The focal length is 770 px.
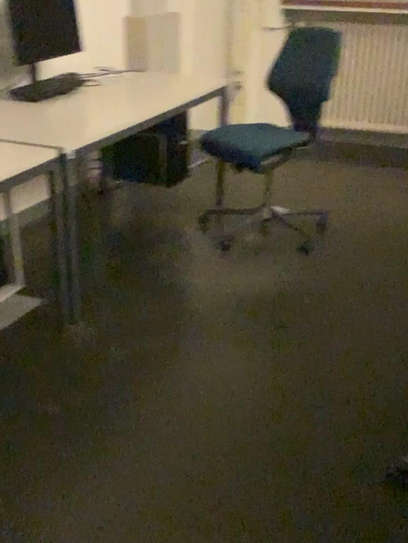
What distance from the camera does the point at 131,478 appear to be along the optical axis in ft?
7.20

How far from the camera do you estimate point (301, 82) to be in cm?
386

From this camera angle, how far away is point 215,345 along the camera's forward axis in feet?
9.65

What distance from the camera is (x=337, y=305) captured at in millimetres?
3268

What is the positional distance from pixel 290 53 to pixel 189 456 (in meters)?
2.33

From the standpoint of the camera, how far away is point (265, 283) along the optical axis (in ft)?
11.4

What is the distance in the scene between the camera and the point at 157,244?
12.7ft

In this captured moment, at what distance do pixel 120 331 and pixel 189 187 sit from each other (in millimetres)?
1958

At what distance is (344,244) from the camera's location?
3908 millimetres

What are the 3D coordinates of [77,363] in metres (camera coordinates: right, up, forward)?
(-0.46, -0.34, 2.78)

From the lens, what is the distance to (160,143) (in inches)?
166

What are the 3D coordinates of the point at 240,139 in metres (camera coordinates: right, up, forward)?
(0.18, 0.68, 3.97)

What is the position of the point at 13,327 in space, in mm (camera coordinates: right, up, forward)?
(-760, -222, 3025)

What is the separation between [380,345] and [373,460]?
75 cm

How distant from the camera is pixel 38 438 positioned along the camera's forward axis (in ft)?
7.73
